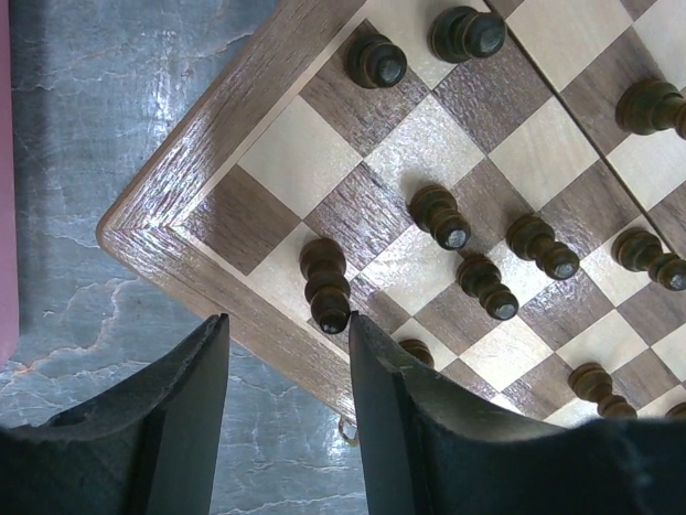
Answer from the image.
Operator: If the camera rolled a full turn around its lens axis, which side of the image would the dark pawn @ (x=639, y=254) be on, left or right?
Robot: right
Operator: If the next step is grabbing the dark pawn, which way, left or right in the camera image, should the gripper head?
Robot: right
